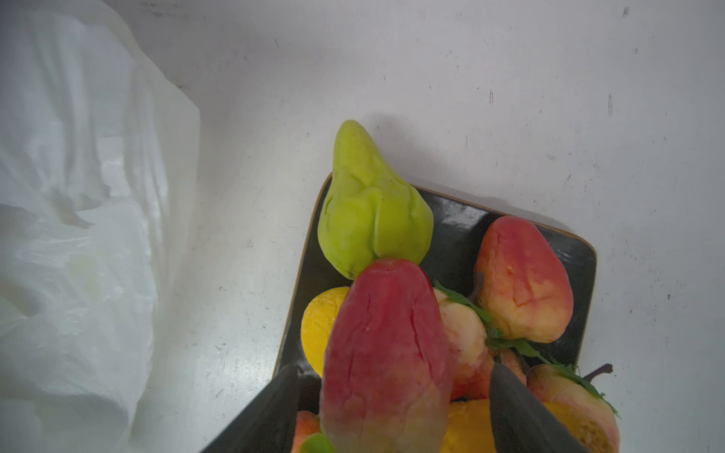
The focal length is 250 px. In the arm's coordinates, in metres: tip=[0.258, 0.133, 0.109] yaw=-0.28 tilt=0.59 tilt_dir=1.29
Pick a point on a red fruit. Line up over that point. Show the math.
Red fruit: pixel (386, 353)
Going straight down, the gripper lands at: (382, 377)
Error right in the picture ≈ 0.001 m
Error up in the picture ≈ 0.011 m
Picture right, in the arm's axes = (cos(yaw), sin(yaw)) = (cos(-0.28), sin(-0.28)) = (0.961, -0.276)
Picture up, in the arm's axes = (-sin(yaw), cos(yaw)) = (0.276, 0.961)
Move = error right × picture right + error up × picture up = 0.001 × (0.961, -0.276) + 0.011 × (0.276, 0.961) = (0.004, 0.010) m
Goal = tip + move = (0.258, 0.133) + (0.004, 0.010) = (0.262, 0.143) m
Distance to move = √(0.004² + 0.010²) = 0.011 m
Lined up to begin with (within 0.02 m)? 0.011 < 0.02, so yes
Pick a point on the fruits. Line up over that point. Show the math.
Fruits: pixel (522, 282)
Going straight down, the gripper lands at: (382, 377)
Error right in the picture ≈ 0.082 m
Error up in the picture ≈ 0.030 m
Picture right, in the arm's axes = (cos(yaw), sin(yaw)) = (cos(-0.28), sin(-0.28)) = (0.961, -0.276)
Picture up, in the arm's axes = (-sin(yaw), cos(yaw)) = (0.276, 0.961)
Move = error right × picture right + error up × picture up = 0.082 × (0.961, -0.276) + 0.030 × (0.276, 0.961) = (0.087, 0.006) m
Goal = tip + move = (0.258, 0.133) + (0.087, 0.006) = (0.345, 0.139) m
Distance to move = √(0.087² + 0.006²) = 0.087 m
Lined up to begin with (within 0.02 m)? 0.087 ≥ 0.02, so no
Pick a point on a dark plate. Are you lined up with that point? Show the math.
Dark plate: pixel (455, 231)
Going straight down, the gripper lands at: (382, 377)
Error right in the picture ≈ 0.056 m
Error up in the picture ≈ 0.061 m
Picture right, in the arm's axes = (cos(yaw), sin(yaw)) = (cos(-0.28), sin(-0.28)) = (0.961, -0.276)
Picture up, in the arm's axes = (-sin(yaw), cos(yaw)) = (0.276, 0.961)
Move = error right × picture right + error up × picture up = 0.056 × (0.961, -0.276) + 0.061 × (0.276, 0.961) = (0.071, 0.043) m
Goal = tip + move = (0.258, 0.133) + (0.071, 0.043) = (0.329, 0.176) m
Distance to move = √(0.071² + 0.043²) = 0.083 m
Lined up (within 0.02 m)? 0.083 ≥ 0.02, so no
